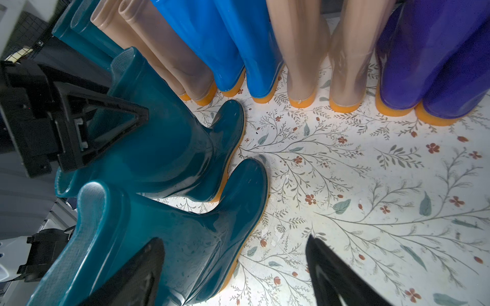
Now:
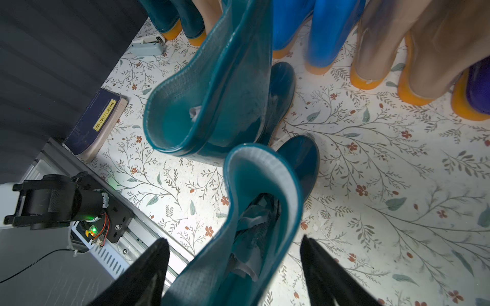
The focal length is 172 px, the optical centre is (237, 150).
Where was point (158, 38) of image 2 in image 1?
hidden
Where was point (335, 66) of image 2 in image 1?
[276, 94]
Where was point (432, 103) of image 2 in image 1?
[360, 108]
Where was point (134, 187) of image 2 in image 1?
hidden
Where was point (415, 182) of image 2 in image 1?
[356, 182]
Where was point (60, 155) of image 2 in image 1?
[63, 212]
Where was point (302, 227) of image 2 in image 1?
[262, 244]
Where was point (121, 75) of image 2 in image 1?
hidden
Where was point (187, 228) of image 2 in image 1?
hidden
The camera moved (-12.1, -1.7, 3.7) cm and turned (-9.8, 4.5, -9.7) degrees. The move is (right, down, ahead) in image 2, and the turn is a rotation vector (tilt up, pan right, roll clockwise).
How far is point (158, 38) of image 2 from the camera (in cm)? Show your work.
In image 1: hidden, so can't triangulate
Estimated depth: about 50.6 cm
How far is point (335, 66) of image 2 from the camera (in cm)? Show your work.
In image 1: (276, 94)
Lens distortion: small, but non-square pixels can throw off triangulation
Estimated depth: about 37.6 cm
